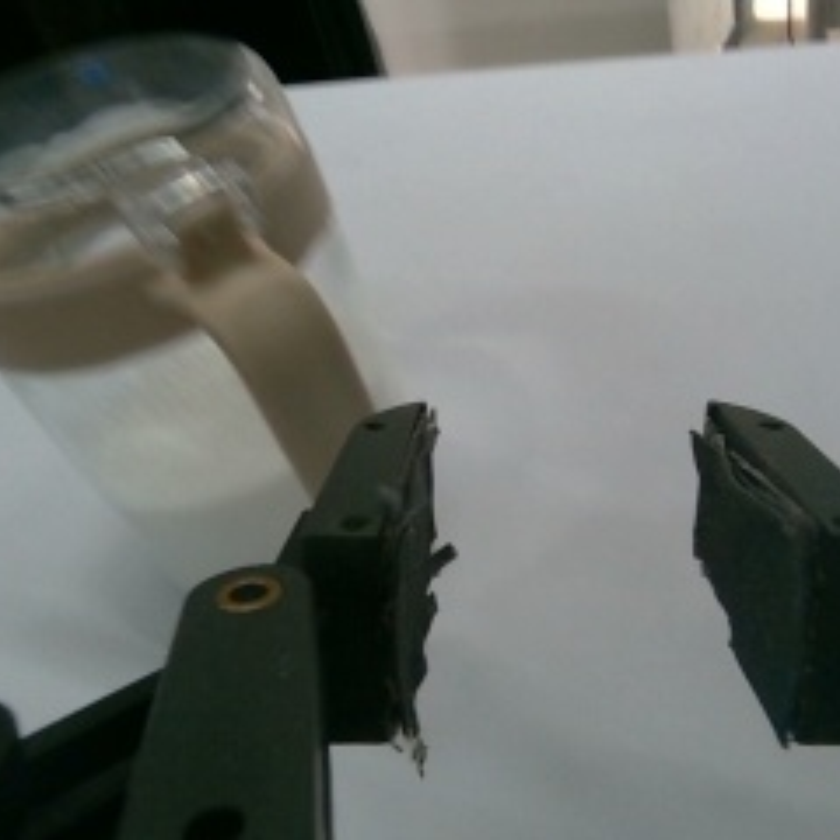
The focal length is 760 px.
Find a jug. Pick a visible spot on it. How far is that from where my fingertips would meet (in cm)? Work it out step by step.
Where the fingertips would meet: pixel (562, 463), depth ≈ 11.2 cm
Jug: pixel (99, 250), depth ≈ 13.1 cm
Forward = object depth − fingertip depth = 13.1 − 11.2 = 1.9 cm
Right of the fingertips ≈ -7.8 cm
Down from the fingertips ≈ -3.6 cm
Distance = √(forward² + right² + down²) = √(1.9² + (-7.8)² + (-3.6)²) = 8.8 cm
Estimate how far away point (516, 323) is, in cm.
25.9
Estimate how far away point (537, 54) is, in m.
1.696
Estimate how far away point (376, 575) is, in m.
0.074
